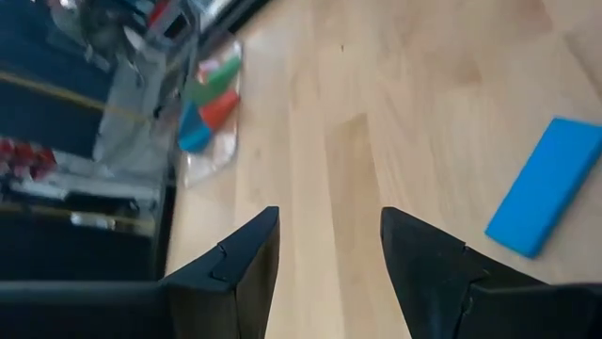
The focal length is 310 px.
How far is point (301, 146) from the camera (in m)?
0.33
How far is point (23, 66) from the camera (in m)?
3.20
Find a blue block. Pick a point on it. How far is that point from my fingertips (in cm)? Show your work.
Where the fingertips would meet: at (331, 226), depth ≈ 11.0 cm
Blue block: at (565, 154), depth ≈ 15.9 cm
Ahead = object depth - fingertip depth = 15.9 - 11.0 = 4.9 cm
Right of the fingertips ≈ 12.8 cm
Down from the fingertips ≈ -2.9 cm
Straight-line distance = sqrt(ahead^2 + right^2 + down^2) = sqrt(4.9^2 + 12.8^2 + (-2.9)^2) = 14.0 cm
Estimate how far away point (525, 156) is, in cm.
18.4
